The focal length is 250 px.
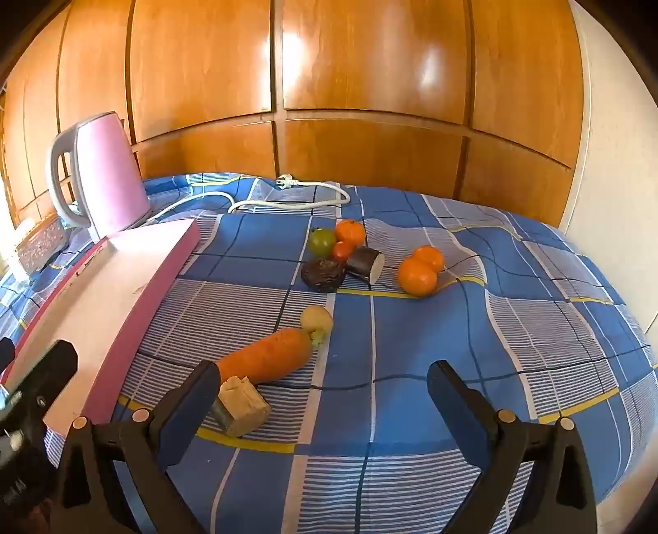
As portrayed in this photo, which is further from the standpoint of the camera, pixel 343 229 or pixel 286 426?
pixel 343 229

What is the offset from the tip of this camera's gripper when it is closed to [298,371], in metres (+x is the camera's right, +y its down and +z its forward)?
(-0.019, 0.025, 0.043)

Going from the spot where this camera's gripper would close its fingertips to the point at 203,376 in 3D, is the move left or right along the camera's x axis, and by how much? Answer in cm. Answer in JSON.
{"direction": "left", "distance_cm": 4.8}

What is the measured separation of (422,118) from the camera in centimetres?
39.6

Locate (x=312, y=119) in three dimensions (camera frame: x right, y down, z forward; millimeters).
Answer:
(-21, -326, 420)

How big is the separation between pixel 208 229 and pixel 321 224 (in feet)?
0.543

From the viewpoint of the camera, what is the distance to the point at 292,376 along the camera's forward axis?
6.61 inches

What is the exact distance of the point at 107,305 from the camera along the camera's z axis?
0.689 feet

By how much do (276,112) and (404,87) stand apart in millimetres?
261

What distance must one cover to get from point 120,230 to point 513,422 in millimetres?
535

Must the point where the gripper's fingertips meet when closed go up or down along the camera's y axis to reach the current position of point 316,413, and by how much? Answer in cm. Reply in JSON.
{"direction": "down", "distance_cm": 4.4}

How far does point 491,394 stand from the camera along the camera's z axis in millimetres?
146

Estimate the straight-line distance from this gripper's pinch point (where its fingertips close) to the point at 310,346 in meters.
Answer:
0.041

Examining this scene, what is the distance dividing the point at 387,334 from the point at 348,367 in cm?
4.8

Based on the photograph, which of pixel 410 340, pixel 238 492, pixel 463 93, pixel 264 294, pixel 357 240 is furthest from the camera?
pixel 463 93

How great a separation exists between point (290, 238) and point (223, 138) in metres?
0.331

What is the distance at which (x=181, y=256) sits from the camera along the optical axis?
26.1cm

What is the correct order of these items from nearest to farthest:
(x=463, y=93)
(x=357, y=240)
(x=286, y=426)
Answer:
1. (x=286, y=426)
2. (x=357, y=240)
3. (x=463, y=93)

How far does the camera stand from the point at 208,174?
1.566 feet

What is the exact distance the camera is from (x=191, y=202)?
1.440ft

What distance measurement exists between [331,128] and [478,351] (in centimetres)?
45.8

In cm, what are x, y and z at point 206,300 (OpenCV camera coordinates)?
(-11.5, 1.5, 23.0)

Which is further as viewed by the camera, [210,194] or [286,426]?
[210,194]

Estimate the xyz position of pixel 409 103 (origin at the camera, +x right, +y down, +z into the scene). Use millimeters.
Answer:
(170, -356, 379)

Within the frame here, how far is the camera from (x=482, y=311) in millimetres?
211

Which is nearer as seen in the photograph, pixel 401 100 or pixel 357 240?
pixel 357 240

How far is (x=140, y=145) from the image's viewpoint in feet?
1.426
